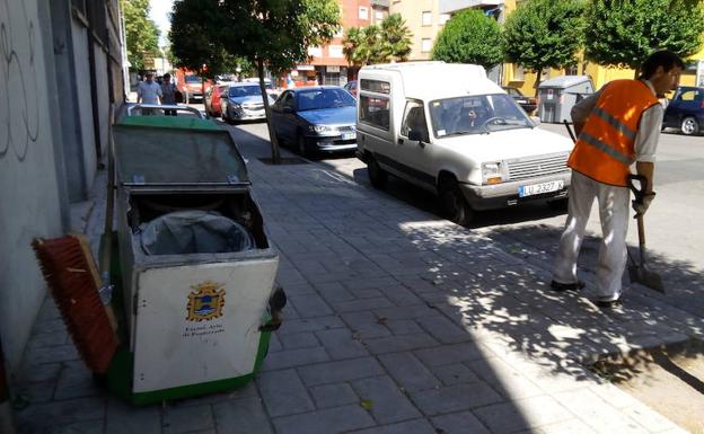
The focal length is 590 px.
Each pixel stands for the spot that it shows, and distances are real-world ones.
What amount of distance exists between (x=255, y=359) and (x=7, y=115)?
208 centimetres

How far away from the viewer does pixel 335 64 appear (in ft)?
221

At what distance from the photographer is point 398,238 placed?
6.94 m

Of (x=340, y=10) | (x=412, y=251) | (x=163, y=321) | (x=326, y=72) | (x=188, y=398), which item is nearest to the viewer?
(x=163, y=321)

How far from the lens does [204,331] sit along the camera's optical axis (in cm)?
293

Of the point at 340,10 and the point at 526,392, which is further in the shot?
the point at 340,10

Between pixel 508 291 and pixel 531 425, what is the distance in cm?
211

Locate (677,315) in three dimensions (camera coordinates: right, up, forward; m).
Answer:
(2.63, -0.79, 4.77)

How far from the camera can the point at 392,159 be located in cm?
938

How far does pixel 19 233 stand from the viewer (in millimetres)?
3689

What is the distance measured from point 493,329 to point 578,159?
63.6 inches

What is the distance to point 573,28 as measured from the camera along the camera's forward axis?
2995 cm

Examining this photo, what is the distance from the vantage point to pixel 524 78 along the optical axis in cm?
3975

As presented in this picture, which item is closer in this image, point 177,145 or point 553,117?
point 177,145

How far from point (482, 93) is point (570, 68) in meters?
28.5

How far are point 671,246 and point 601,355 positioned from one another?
10.9 feet

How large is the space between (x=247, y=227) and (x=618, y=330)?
2897 millimetres

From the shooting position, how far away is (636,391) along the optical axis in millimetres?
3787

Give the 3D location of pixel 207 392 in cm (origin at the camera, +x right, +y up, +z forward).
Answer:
(-80, -97, 325)

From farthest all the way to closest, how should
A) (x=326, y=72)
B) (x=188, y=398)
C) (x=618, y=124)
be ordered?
1. (x=326, y=72)
2. (x=618, y=124)
3. (x=188, y=398)

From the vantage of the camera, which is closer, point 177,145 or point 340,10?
point 177,145

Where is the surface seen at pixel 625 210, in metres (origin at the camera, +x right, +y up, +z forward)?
(2.16, 0.05, 4.66)

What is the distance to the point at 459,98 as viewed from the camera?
8617 millimetres
